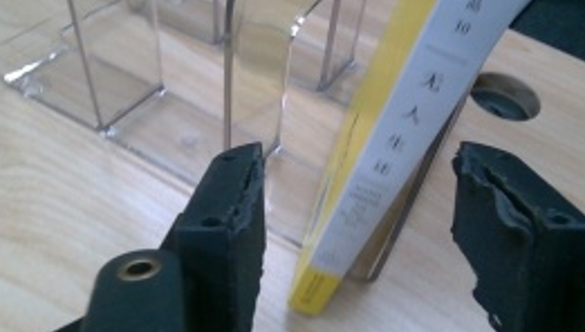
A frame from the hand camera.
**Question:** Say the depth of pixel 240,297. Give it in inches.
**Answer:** 3.0in.

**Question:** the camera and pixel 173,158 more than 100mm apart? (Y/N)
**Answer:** Y.

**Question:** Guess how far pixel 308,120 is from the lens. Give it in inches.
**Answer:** 11.4in.

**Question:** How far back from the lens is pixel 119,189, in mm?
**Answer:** 247mm.

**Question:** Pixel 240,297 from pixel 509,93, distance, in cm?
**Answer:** 29.9cm.

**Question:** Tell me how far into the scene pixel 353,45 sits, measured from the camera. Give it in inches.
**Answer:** 12.4in.

